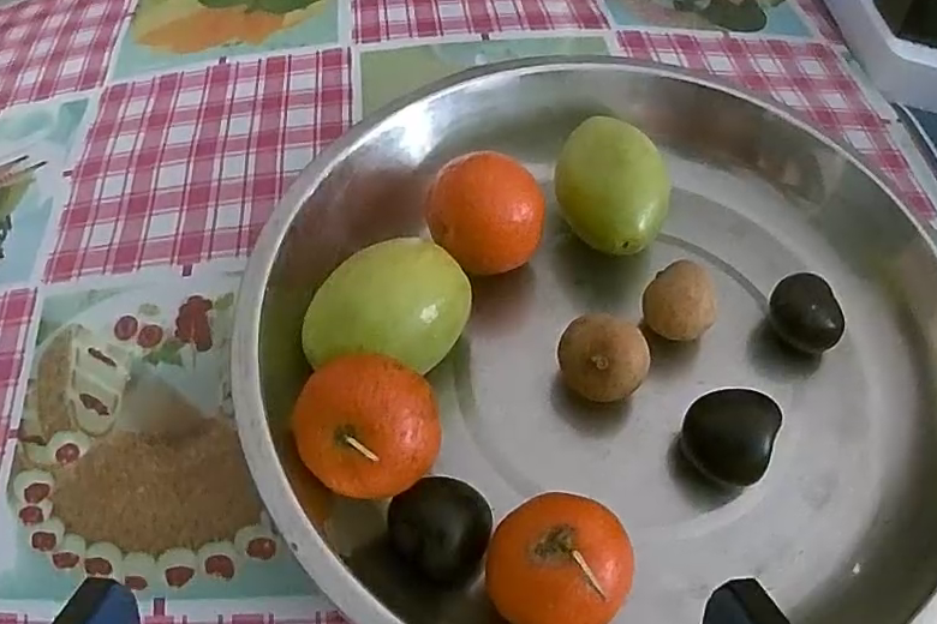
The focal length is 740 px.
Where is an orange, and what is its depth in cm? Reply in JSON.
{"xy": [482, 199], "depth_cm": 22.0}
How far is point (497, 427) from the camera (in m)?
0.217
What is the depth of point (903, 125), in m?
0.283
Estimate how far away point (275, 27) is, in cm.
32.9
